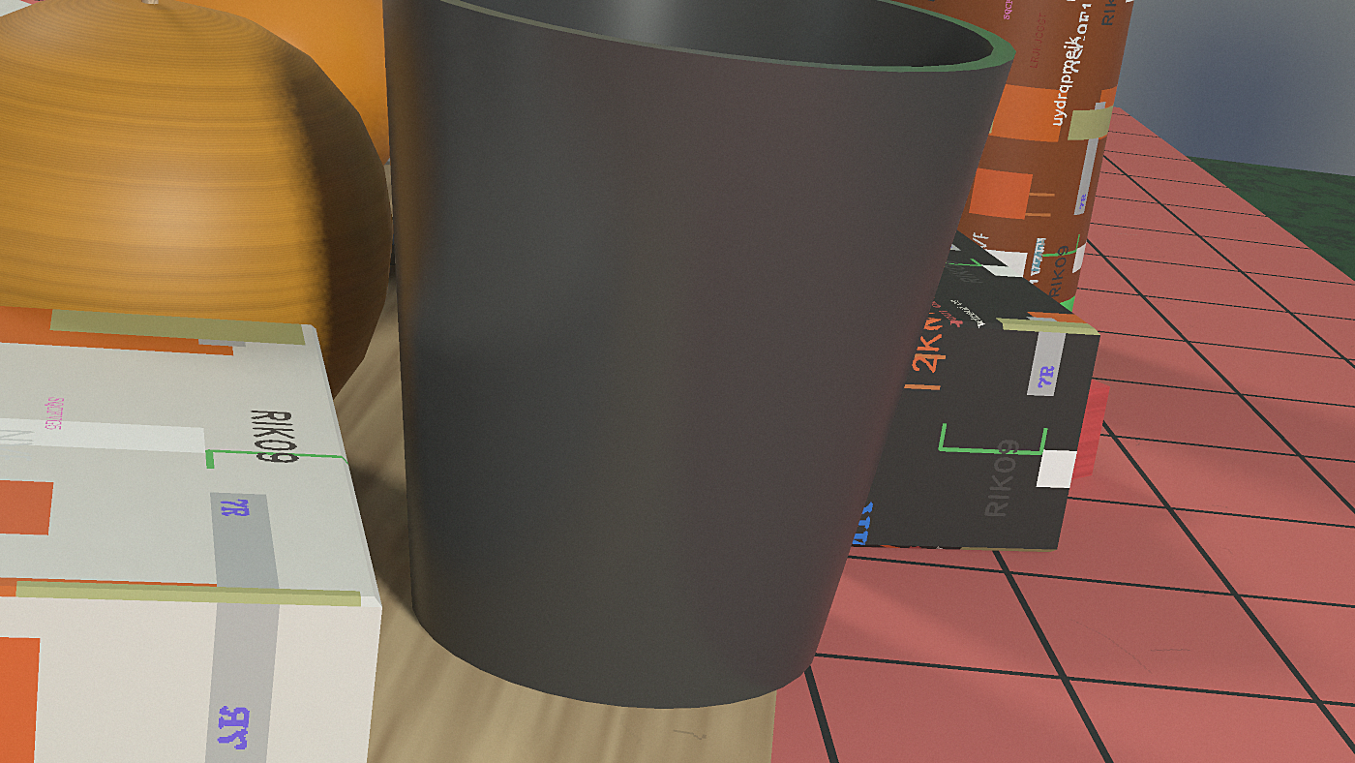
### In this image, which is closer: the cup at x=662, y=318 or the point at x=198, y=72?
cup at x=662, y=318

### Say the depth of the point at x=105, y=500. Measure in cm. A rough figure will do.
24

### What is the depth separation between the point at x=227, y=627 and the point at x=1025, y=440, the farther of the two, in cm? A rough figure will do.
14

